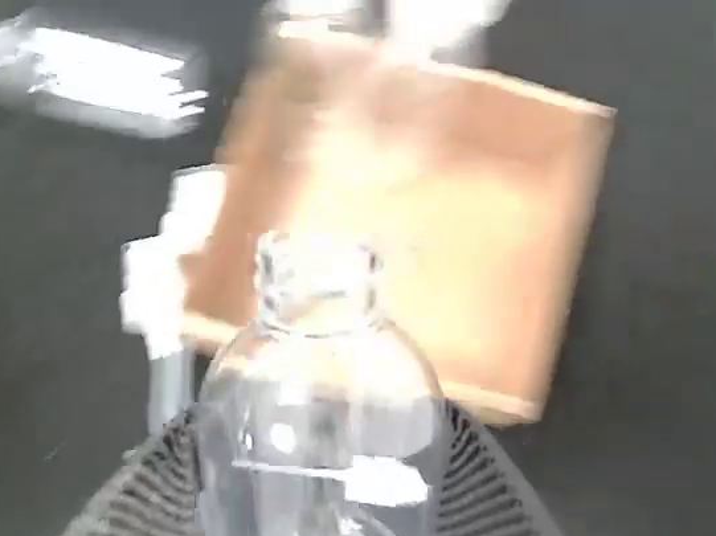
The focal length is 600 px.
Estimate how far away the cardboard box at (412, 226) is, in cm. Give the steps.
Actual span ≈ 17.8 cm
Edge pixels: (227, 178), (576, 269)
Span in pixels = √((576 - 227)² + (269 - 178)²) = 361 px
Depth = focal length · actual span / span in pixels = 600 · 17.8 / 361 = 29.6 cm
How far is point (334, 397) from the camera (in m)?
0.100
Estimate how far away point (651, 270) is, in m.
0.307
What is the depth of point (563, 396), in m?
0.293
